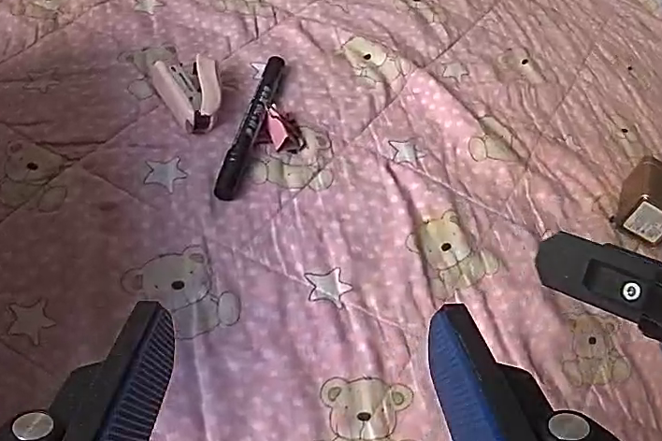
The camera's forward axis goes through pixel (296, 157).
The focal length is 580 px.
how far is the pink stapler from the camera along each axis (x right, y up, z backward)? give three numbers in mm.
(-77, 52, -393)

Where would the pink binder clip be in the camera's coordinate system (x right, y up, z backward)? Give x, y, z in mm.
(-11, 23, -390)

